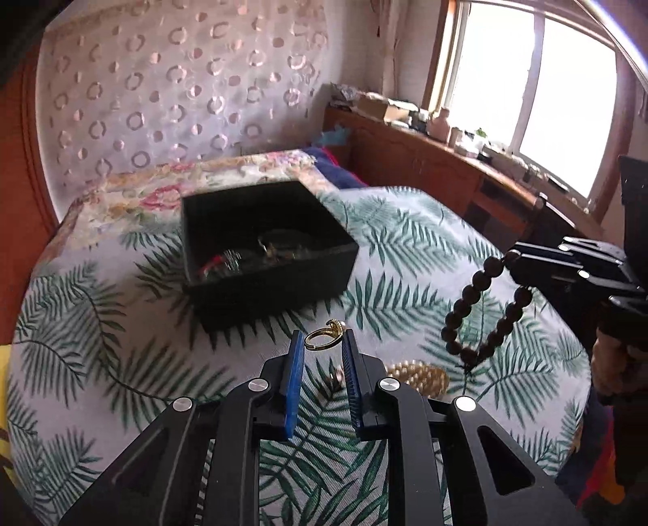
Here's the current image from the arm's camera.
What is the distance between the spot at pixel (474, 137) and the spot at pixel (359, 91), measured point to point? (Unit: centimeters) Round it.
100 cm.

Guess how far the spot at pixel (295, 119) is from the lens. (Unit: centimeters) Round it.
179 cm.

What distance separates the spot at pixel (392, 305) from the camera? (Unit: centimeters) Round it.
22 cm.

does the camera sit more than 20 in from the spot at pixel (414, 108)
Yes.

